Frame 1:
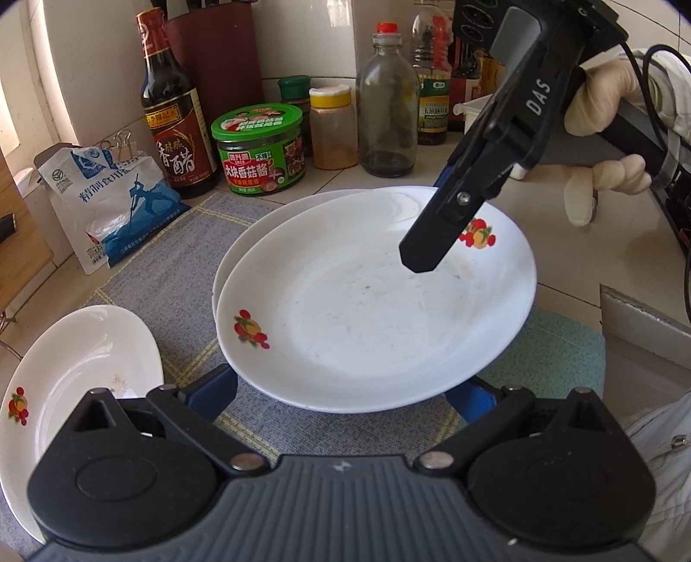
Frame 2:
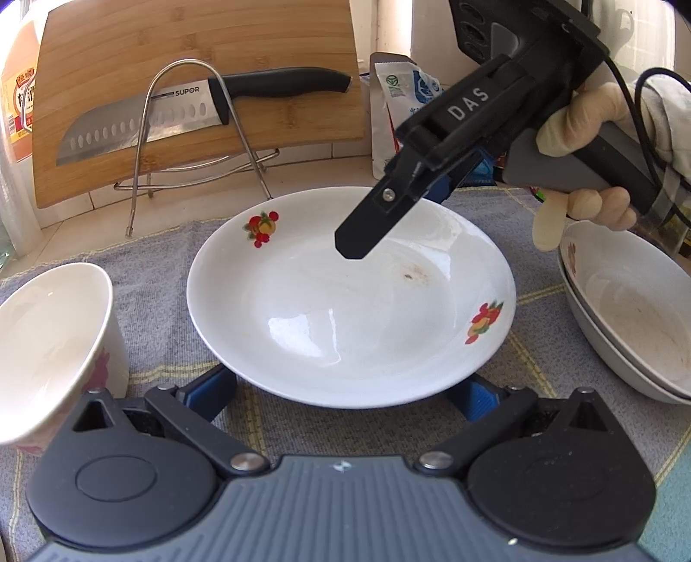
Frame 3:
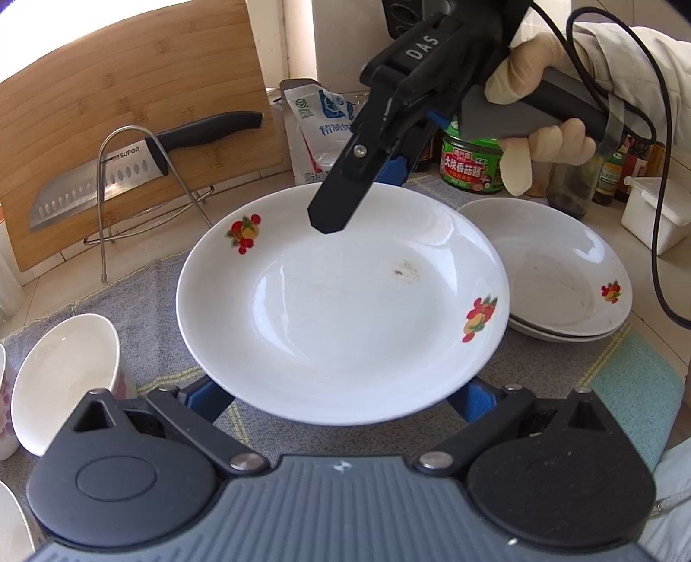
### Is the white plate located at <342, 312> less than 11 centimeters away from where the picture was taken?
No

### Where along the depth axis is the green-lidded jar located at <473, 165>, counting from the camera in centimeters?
The camera is 36.1 centimeters from the green-lidded jar located at <473, 165>.

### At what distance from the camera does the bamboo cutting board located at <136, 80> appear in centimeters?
About 24.4 centimeters from the camera.

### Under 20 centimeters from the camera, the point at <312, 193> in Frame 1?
No

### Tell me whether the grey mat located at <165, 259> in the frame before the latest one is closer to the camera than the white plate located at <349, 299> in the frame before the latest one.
No

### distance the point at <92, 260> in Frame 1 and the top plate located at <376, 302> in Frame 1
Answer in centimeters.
31.9 centimeters

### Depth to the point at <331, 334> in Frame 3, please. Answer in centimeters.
Close to 17.0 centimeters.

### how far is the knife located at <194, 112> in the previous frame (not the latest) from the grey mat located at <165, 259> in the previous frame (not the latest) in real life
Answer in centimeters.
Around 13.4 centimeters, point to point.

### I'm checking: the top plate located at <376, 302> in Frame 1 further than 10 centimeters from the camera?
Yes

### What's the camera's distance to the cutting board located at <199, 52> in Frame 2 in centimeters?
Roughly 21.9 centimeters from the viewpoint.

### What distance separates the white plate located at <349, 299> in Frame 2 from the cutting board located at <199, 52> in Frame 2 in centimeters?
Roughly 26.8 centimeters in a straight line.

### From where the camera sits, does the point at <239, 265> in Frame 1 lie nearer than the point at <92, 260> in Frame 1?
Yes

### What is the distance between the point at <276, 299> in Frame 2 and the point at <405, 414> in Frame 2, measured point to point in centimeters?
approx 9.8 centimeters

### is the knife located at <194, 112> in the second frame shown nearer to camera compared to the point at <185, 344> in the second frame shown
No

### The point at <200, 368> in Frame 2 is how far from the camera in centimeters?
It's 15.4 centimeters away.

